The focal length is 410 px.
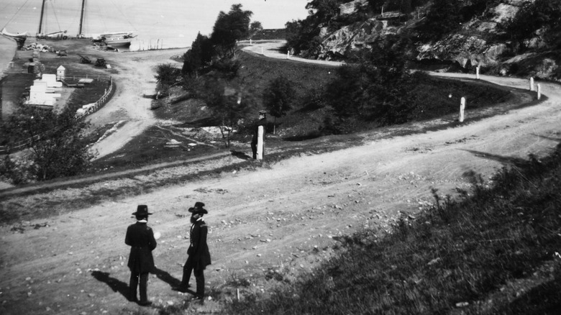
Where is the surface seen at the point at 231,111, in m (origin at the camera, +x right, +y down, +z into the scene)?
(-4.43, -4.17, 37.38)

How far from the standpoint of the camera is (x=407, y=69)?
29.1m

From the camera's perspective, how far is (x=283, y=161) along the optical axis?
48.9ft

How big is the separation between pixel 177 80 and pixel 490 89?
188 ft

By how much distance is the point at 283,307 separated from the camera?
676cm

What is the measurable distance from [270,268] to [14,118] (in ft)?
63.7

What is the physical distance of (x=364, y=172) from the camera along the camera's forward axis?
14.1 metres

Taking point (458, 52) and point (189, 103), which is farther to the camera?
point (189, 103)

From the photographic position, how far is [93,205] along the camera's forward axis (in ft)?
35.6

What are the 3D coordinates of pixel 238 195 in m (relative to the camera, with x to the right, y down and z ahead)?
(-1.24, 1.11, 12.08)

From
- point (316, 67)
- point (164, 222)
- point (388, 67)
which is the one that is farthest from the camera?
point (316, 67)

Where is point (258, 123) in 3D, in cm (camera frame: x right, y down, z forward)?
(-85, -132, 1588)

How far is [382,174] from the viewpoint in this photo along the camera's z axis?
13914mm

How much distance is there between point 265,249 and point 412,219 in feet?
12.9

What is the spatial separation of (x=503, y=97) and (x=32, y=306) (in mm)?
28656

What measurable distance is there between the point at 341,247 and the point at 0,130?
76.9 feet

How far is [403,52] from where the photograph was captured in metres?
27.8

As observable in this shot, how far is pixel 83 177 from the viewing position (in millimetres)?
12797

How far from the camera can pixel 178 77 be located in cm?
7506

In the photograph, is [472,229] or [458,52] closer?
[472,229]

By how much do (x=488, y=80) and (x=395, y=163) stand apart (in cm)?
2295

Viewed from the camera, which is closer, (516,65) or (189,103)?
(516,65)

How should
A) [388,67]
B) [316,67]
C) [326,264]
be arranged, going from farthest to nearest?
[316,67]
[388,67]
[326,264]
